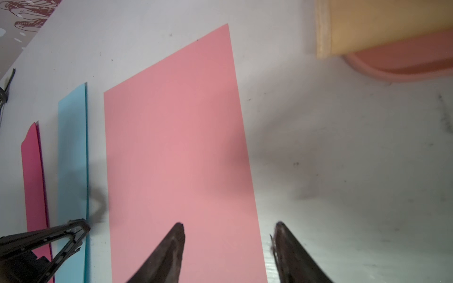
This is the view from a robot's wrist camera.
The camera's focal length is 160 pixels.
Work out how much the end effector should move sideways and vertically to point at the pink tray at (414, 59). About 0.106 m to the right and 0.085 m up.
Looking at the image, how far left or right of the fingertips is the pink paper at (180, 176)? Approximately 0.056 m to the left.
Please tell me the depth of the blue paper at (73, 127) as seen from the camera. Looks like 0.271 m.
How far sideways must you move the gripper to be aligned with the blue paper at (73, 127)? 0.270 m to the left, roughly.
